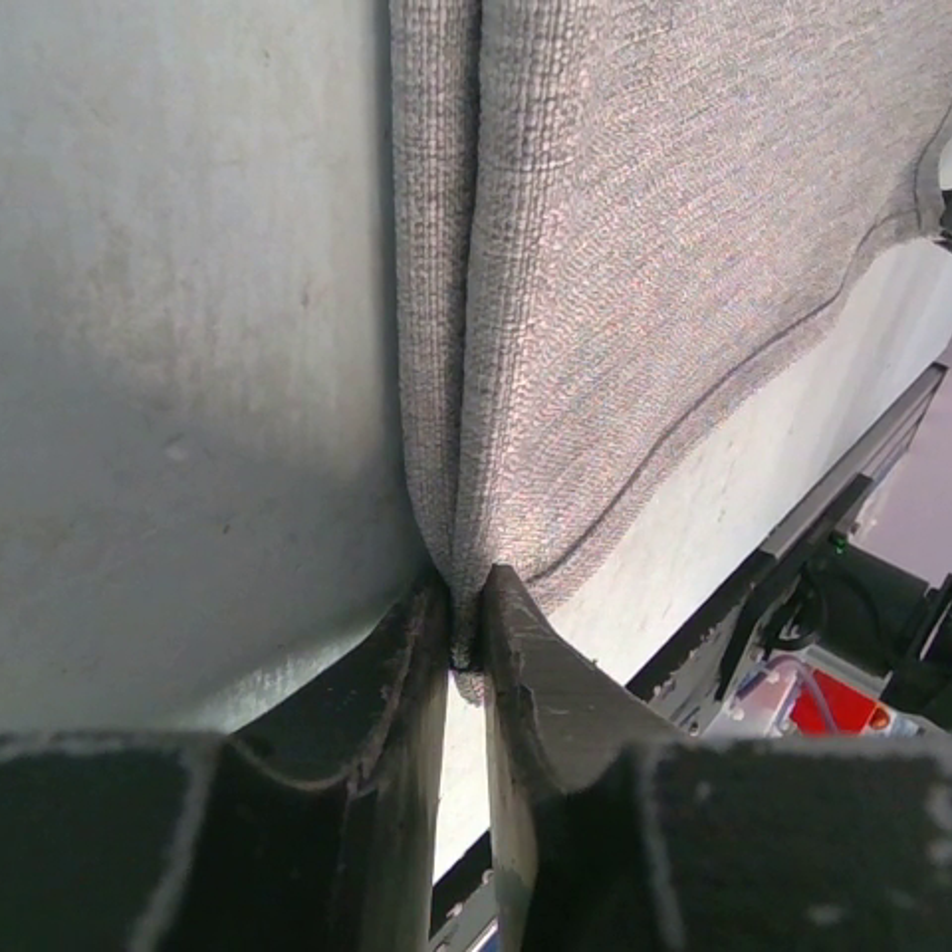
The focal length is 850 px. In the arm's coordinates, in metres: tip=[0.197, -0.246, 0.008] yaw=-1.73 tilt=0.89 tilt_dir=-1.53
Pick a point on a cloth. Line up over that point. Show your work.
Cloth: pixel (667, 153)
Going straight down, the gripper lands at: (436, 570)
Error right in the image ≈ 0.054 m
Error up in the image ≈ 0.059 m
Image right, in the arm's axes = (cos(yaw), sin(yaw)) = (cos(-1.73), sin(-1.73)) = (-0.159, -0.987)
Image up, in the arm's axes = (-sin(yaw), cos(yaw)) = (0.987, -0.159)
Move = error right × image right + error up × image up = 0.054 × (-0.159, -0.987) + 0.059 × (0.987, -0.159) = (0.050, -0.063) m
Goal = tip + move = (0.197, -0.246) + (0.050, -0.063) = (0.247, -0.309) m
Length of the move = √(0.050² + (-0.063)²) = 0.080 m
Lined up already (within 0.02 m)? 0.080 ≥ 0.02, so no
